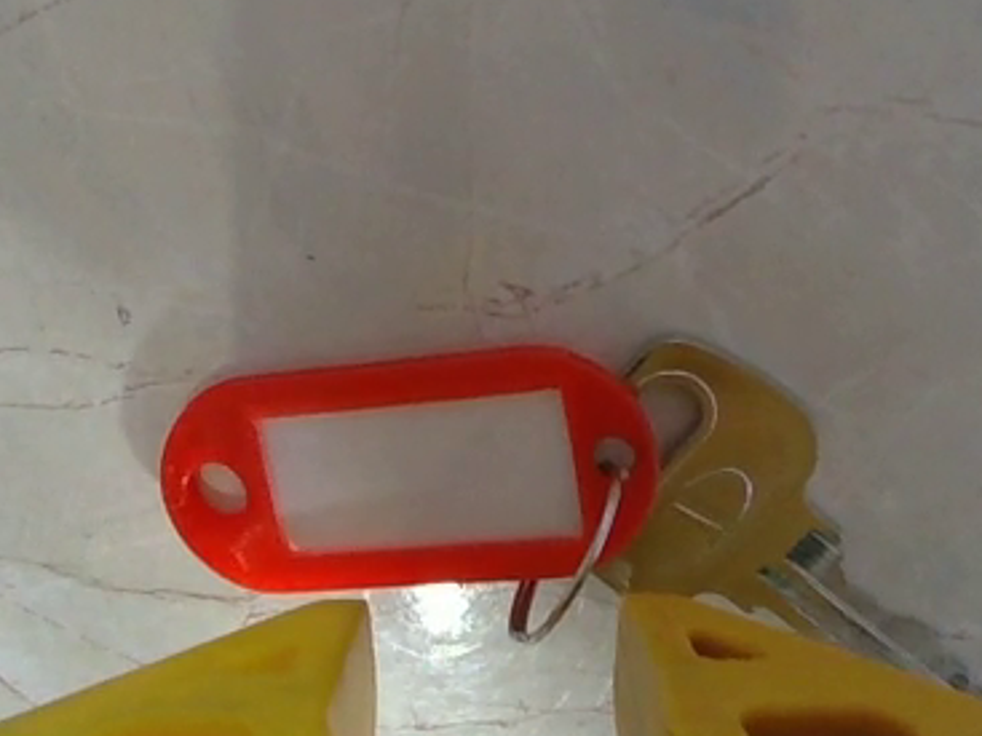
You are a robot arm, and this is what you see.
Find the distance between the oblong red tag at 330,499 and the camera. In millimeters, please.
103 mm
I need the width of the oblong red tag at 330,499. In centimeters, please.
2.2 cm
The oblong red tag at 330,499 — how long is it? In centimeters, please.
4.9 cm
